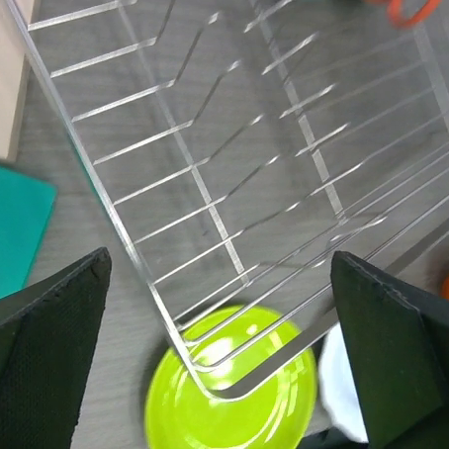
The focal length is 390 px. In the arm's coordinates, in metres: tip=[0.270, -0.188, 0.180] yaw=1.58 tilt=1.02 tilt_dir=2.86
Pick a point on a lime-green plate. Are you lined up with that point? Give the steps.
Lime-green plate: at (183, 418)
Spot straight below the gripper: (137, 252)
Error right in the picture ≈ 0.038 m
Error up in the picture ≈ -0.131 m
Picture right, in the arm's axes = (cos(yaw), sin(yaw)) = (cos(1.58), sin(1.58)) = (-0.009, 1.000)
Picture up, in the arm's axes = (-sin(yaw), cos(yaw)) = (-1.000, -0.009)
Move = error right × picture right + error up × picture up = 0.038 × (-0.009, 1.000) + (-0.131) × (-1.000, -0.009) = (0.131, 0.039) m
Goal = tip + move = (0.270, -0.188) + (0.131, 0.039) = (0.401, -0.149) m
Distance to move = √(0.131² + 0.039²) = 0.137 m
Lined up (within 0.02 m)? 0.137 ≥ 0.02, so no
